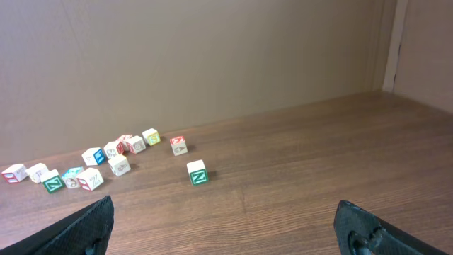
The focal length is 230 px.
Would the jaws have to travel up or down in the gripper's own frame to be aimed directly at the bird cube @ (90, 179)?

Down.

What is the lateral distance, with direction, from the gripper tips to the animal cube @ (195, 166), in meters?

Left 0.052m.

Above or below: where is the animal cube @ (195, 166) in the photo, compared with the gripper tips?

Above.

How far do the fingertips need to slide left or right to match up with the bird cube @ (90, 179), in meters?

Left 0.257m.

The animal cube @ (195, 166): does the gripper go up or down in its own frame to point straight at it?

Down.

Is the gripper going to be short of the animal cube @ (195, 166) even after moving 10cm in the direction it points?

Yes.

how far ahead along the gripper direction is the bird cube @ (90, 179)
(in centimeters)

About 28.0cm.

